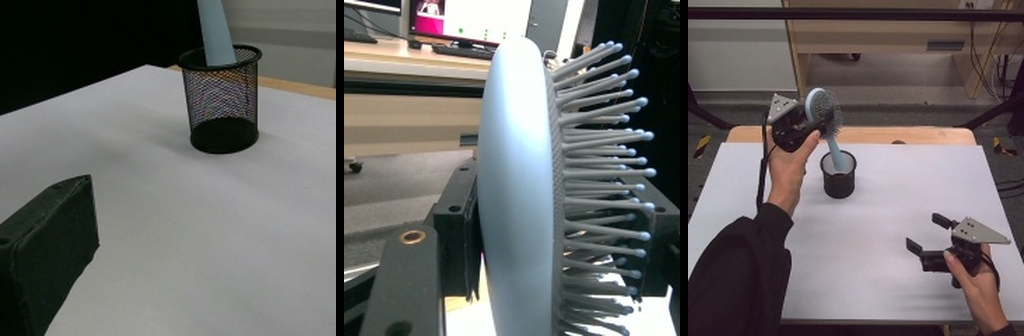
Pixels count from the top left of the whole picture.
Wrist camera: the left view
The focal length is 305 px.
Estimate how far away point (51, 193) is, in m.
0.08
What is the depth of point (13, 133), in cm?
44.7
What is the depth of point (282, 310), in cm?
18.3
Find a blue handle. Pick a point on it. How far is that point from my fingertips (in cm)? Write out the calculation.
Where the fingertips would meet: pixel (229, 185), depth ≈ 11.2 cm
Blue handle: pixel (216, 31), depth ≈ 30.6 cm
Ahead = object depth - fingertip depth = 30.6 - 11.2 = 19.4 cm
Right of the fingertips ≈ 0.2 cm
Down from the fingertips ≈ -14.4 cm
Total distance = √(ahead² + right² + down²) = √(19.4² + 0.2² + (-14.4)²) = 24.2 cm
